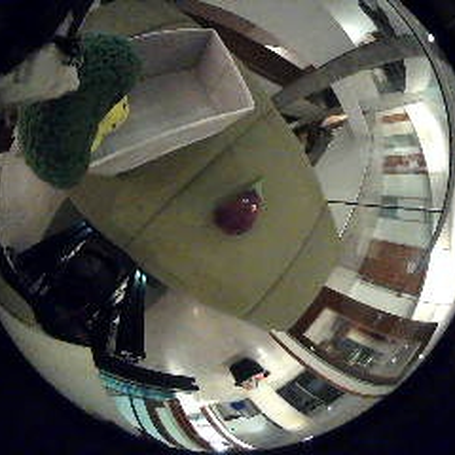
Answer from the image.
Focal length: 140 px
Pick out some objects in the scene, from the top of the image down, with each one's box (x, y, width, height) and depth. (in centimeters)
- white box: [89, 28, 165, 146], 34.4 cm
- purple onion: [214, 180, 50, 55], 34.8 cm

